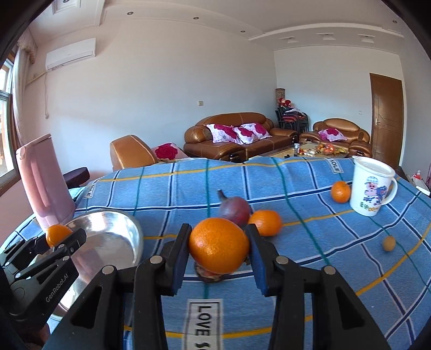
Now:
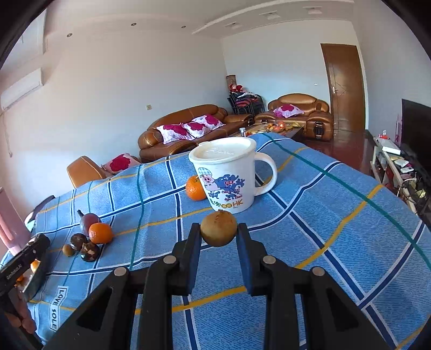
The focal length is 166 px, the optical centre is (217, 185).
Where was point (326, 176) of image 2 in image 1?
[418, 198]
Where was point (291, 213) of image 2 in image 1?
[403, 219]
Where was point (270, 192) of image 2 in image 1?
[387, 204]
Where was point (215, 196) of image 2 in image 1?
[369, 200]
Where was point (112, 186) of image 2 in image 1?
[249, 171]
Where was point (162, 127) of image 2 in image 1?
[212, 125]
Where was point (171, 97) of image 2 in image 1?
[223, 98]
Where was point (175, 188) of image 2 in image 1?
[317, 188]
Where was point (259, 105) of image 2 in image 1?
[304, 124]
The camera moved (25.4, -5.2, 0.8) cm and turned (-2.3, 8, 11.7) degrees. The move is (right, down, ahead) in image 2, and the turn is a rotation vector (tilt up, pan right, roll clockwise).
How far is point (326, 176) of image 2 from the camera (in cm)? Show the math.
Same point in image 1: (418, 198)
Lens distortion: too large to triangulate
Estimated depth ≈ 19.1 cm
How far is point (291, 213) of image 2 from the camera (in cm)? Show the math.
Same point in image 1: (403, 219)
Lens distortion: too large to triangulate
Estimated depth ≈ 20.4 cm
